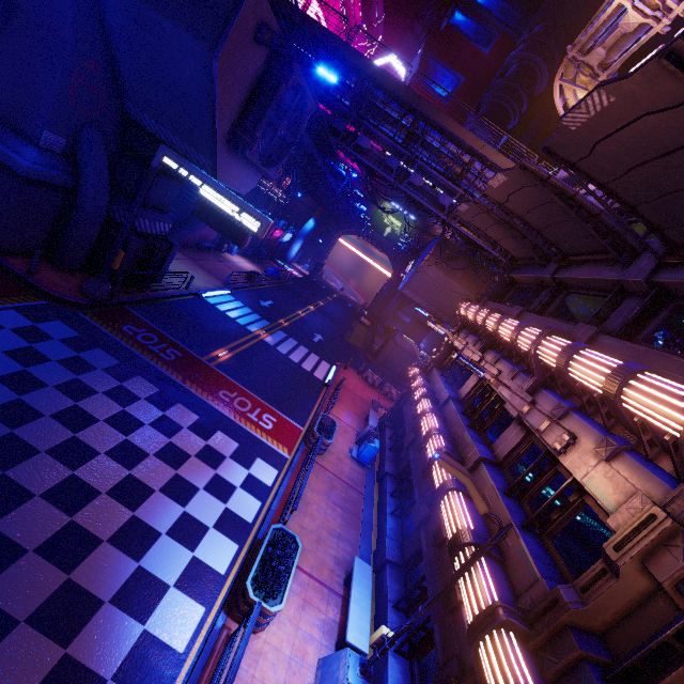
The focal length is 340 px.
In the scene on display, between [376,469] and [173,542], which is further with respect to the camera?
[376,469]

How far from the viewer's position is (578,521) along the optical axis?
7109 millimetres

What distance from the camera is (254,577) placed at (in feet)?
26.2

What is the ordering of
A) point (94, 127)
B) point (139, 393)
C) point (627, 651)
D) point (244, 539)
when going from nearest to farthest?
point (627, 651) < point (244, 539) < point (139, 393) < point (94, 127)

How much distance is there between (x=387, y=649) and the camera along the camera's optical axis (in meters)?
7.08

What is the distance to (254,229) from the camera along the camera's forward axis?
13859 millimetres

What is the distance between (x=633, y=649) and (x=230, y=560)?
8.39 m

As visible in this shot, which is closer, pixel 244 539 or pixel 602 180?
pixel 602 180

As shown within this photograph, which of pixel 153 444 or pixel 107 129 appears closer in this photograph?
pixel 153 444

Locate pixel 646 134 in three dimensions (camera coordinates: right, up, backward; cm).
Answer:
(529, 362, -595)

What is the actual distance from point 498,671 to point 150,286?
2026cm

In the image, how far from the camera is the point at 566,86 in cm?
2134

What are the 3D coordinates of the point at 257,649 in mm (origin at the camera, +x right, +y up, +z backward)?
(-1877, -6787, -7555)

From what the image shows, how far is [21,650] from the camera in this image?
18.7ft

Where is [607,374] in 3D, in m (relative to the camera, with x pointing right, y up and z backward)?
(5.19, -0.64, -6.68)

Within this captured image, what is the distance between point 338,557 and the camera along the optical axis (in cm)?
1108

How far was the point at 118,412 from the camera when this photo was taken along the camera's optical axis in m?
11.0

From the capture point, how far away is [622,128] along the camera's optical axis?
617 centimetres

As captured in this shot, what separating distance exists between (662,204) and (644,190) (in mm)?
480

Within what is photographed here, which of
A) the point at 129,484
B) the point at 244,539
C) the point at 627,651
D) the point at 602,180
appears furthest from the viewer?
the point at 244,539

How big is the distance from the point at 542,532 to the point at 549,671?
9.12ft

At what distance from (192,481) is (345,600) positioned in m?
5.69

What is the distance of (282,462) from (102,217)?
13.6m
